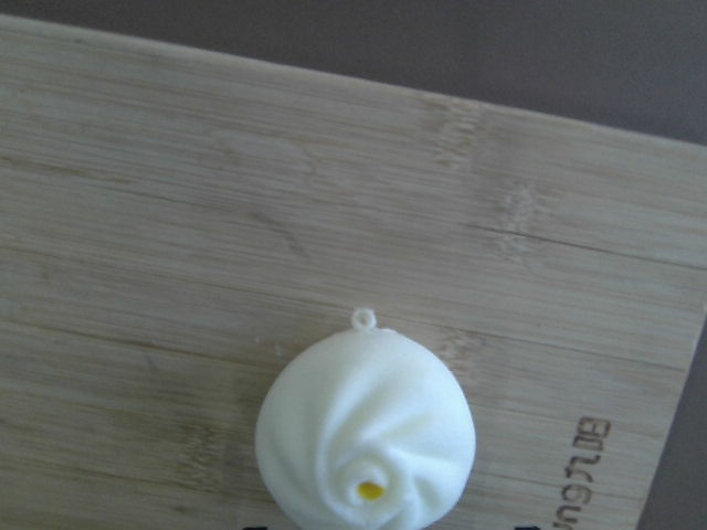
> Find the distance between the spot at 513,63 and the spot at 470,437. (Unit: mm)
The distance is about 107 mm.
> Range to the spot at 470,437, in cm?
13.8 cm or so.
